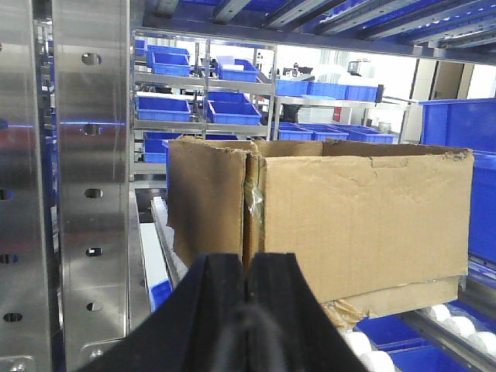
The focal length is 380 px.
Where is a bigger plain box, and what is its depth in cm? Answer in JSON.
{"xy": [370, 216], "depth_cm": 42.4}
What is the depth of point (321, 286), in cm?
41.0
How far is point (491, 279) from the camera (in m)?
0.55
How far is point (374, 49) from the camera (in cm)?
97.4
